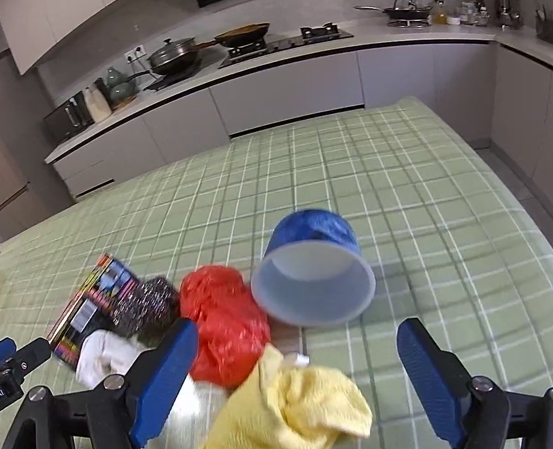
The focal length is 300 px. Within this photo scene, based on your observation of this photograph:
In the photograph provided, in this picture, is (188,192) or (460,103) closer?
(188,192)

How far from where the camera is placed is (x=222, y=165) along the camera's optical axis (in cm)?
43.8

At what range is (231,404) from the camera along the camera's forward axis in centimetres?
15.5

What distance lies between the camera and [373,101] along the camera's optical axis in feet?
4.723

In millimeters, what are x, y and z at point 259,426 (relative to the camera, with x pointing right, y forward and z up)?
(-11, 134, -109)

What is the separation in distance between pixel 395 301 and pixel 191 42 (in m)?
1.824

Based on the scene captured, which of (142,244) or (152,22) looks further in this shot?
(152,22)

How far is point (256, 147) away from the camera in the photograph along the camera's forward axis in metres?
0.446

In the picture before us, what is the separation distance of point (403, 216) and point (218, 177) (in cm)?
25.7

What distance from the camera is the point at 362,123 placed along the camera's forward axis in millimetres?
422

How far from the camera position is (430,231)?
246 mm

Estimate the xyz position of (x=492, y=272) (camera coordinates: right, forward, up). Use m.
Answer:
(0.176, 0.195, -0.037)

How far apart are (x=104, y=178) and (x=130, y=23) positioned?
3.592ft

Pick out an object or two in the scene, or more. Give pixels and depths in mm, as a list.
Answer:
- blue cup [315, 276]: 209 mm
- red bag [223, 324]: 185 mm
- yellow cloth [289, 426]: 125 mm

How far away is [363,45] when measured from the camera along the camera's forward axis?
1238 mm

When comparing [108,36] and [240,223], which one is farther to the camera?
[108,36]

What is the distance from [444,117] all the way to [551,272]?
1.641 meters

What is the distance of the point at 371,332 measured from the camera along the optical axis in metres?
0.196
